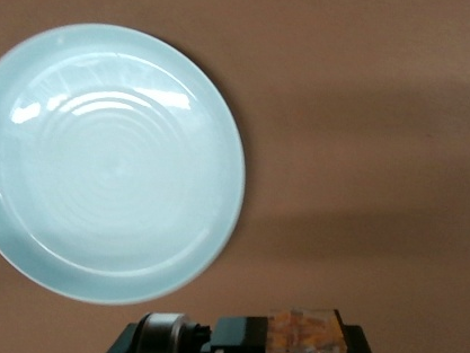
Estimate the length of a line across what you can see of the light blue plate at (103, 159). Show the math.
True size ≈ 18.6 cm
Opposite edges: (102, 25), (102, 302)
Size in pixels = 302 - 25 = 277 px
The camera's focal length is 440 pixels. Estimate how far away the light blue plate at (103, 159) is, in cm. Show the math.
Distance = focal length × true size / size in pixels = 440 × 18.6 / 277 = 29.5 cm
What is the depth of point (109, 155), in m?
0.30
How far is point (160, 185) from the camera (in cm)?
30.2
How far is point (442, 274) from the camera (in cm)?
32.5
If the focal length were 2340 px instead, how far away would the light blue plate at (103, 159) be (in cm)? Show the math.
Distance = focal length × true size / size in pixels = 2340 × 18.6 / 277 = 157.1 cm
